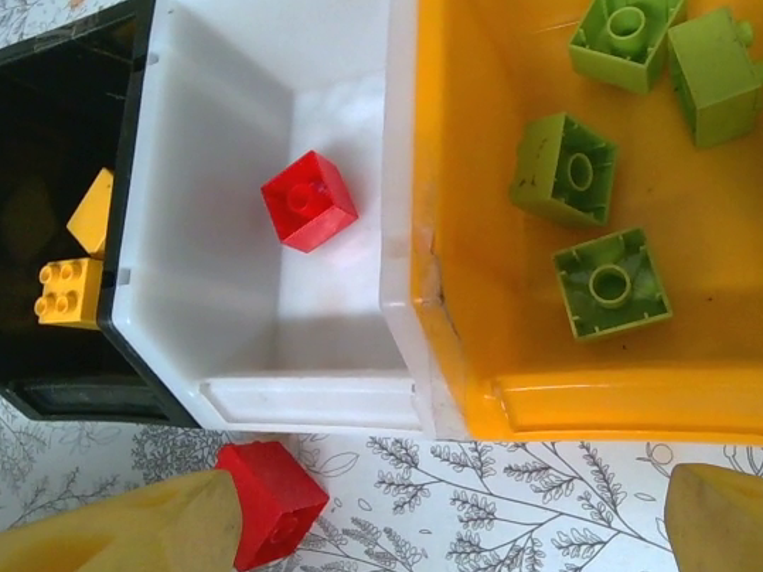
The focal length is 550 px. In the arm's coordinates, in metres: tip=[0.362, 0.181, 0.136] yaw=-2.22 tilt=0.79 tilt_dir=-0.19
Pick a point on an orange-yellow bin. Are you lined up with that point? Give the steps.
Orange-yellow bin: pixel (654, 404)
Going straight down, the gripper lands at: (588, 455)
Error right in the picture: about 0.028 m
Error up in the picture: about 0.016 m
Picture right, in the arm's axes = (cos(yaw), sin(yaw)) = (cos(-2.22), sin(-2.22)) = (-0.605, -0.797)
Picture up, in the arm's axes = (-sin(yaw), cos(yaw)) = (0.797, -0.605)
Move = error right * picture right + error up * picture up = 0.028 * (-0.605, -0.797) + 0.016 * (0.797, -0.605) = (-0.004, -0.032) m
New position = tip + move = (0.362, 0.181) + (-0.004, -0.032) = (0.358, 0.149) m
Length of the move = sqrt((-0.004)^2 + (-0.032)^2) = 0.032 m
Lined up (within 0.02 m)? 0.032 >= 0.02, so no
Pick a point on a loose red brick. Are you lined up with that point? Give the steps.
Loose red brick: pixel (272, 500)
Going straight down, the gripper lands at: (588, 455)
Error right in the picture: about -0.115 m
Error up in the picture: about -0.016 m
Picture right, in the arm's axes = (cos(yaw), sin(yaw)) = (cos(-2.22), sin(-2.22)) = (-0.605, -0.797)
Picture up, in the arm's axes = (-sin(yaw), cos(yaw)) = (0.797, -0.605)
Move = error right * picture right + error up * picture up = -0.115 * (-0.605, -0.797) + (-0.016) * (0.797, -0.605) = (0.057, 0.101) m
New position = tip + move = (0.362, 0.181) + (0.057, 0.101) = (0.419, 0.282) m
Length of the move = sqrt(0.057^2 + 0.101^2) = 0.116 m
Lined up (within 0.02 m)? 0.116 >= 0.02, so no
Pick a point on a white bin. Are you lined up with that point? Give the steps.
White bin: pixel (228, 57)
Going straight down, the gripper lands at: (588, 455)
Error right in the picture: about -0.133 m
Error up in the picture: about 0.172 m
Picture right, in the arm's axes = (cos(yaw), sin(yaw)) = (cos(-2.22), sin(-2.22)) = (-0.605, -0.797)
Picture up, in the arm's axes = (-sin(yaw), cos(yaw)) = (0.797, -0.605)
Move = error right * picture right + error up * picture up = -0.133 * (-0.605, -0.797) + 0.172 * (0.797, -0.605) = (0.218, 0.002) m
New position = tip + move = (0.362, 0.181) + (0.218, 0.002) = (0.580, 0.183) m
Length of the move = sqrt(0.218^2 + 0.002^2) = 0.218 m
Lined up (within 0.02 m)? 0.218 >= 0.02, so no
